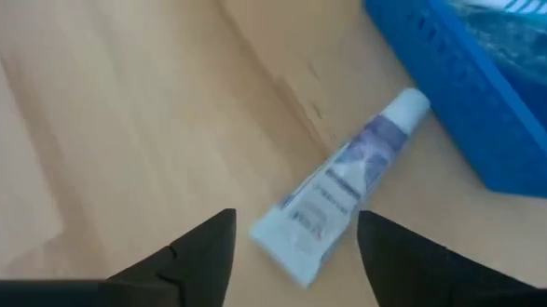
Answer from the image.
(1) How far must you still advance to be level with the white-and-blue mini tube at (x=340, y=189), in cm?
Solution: ~2.6 cm.
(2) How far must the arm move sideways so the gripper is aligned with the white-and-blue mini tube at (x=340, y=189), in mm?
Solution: 19 mm to the right.
